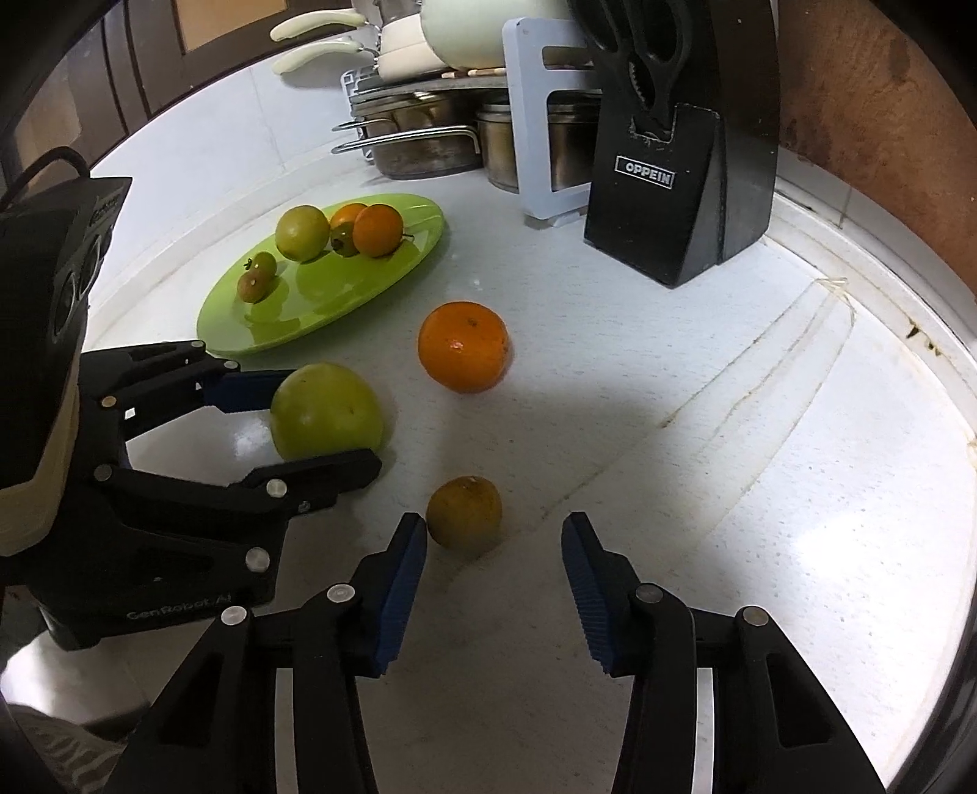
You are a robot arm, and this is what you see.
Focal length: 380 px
> Viewing this photo upside down, on which side of the black knife block at <676, 202> does the green apple at <323, 409> appear: left or right?
A. right
B. left
A
> In a mirrored copy of this image, which would be further right, the green apple at <323, 409> or the black knife block at <676, 202>?
A. the green apple
B. the black knife block
A
